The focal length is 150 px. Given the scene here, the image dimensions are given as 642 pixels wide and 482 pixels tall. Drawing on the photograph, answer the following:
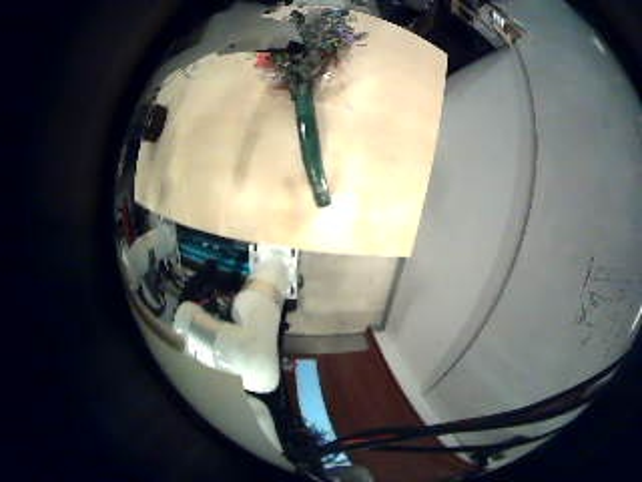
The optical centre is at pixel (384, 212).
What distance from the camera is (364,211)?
0.37 metres

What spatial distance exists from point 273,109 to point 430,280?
109.6 centimetres

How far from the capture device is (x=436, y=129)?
40.6cm

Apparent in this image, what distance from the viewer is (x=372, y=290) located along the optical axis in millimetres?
1203

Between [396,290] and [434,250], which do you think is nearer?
[434,250]

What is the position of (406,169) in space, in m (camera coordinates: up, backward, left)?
(0.114, -0.392, -0.056)

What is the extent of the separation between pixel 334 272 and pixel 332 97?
3.547ft

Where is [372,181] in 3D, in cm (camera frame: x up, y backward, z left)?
(7.5, -36.2, 3.2)

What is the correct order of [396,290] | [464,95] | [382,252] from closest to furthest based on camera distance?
[382,252] < [464,95] < [396,290]

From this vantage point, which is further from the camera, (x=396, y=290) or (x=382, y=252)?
(x=396, y=290)

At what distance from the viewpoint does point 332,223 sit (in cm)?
34.3

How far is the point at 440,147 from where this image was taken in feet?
3.39

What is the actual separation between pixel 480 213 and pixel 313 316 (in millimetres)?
1453

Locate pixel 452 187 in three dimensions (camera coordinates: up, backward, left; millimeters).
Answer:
(153, -884, -418)

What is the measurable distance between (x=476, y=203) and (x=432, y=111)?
53.6 cm

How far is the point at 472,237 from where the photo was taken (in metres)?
0.71

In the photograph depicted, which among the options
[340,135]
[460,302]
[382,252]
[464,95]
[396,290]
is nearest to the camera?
[340,135]

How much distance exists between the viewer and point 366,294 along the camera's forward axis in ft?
3.90

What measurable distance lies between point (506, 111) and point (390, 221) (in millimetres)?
869

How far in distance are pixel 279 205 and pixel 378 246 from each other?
0.26m

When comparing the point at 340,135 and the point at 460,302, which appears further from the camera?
the point at 460,302

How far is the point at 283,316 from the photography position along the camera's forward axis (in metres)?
0.60

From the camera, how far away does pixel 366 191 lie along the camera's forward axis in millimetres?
362
